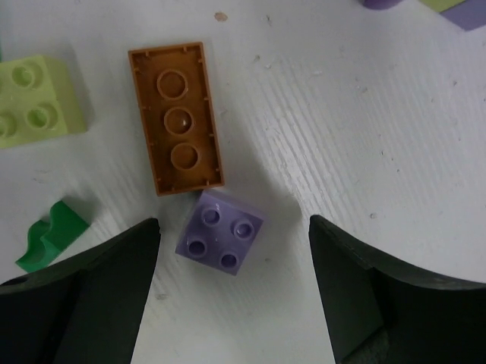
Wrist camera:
> I'd like the real length of the orange plate brick seen at x=169, y=73, please. [centimetres] Answer in a sentence.
The length of the orange plate brick seen at x=169, y=73 is about 6.3 centimeters.
> Is the orange plate brick seen at x=169, y=73 small enough across to fit a 7.1 centimeters opening? (yes/no)
Yes
> Say the depth of the yellow-green brick seen at x=39, y=106. [centimetres] Answer in a sentence.
The distance from the camera to the yellow-green brick seen at x=39, y=106 is 11.6 centimeters.
> Depth estimate for the orange plate brick seen at x=169, y=73, please. [centimetres] Answer in a sentence.
The image puts the orange plate brick seen at x=169, y=73 at a depth of 13.1 centimeters.
